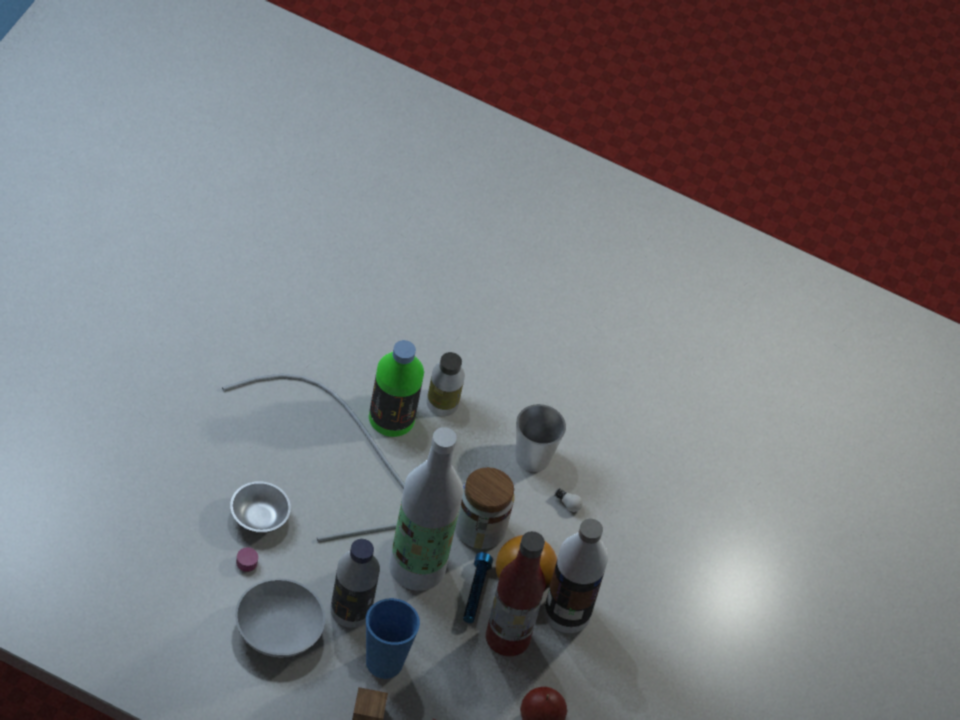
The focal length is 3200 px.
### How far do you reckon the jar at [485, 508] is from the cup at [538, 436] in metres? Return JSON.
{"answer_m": 0.2}

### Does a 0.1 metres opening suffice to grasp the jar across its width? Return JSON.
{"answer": true}

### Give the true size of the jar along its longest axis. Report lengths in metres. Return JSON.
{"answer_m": 0.1}

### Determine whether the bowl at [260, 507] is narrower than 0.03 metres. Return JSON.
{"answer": false}

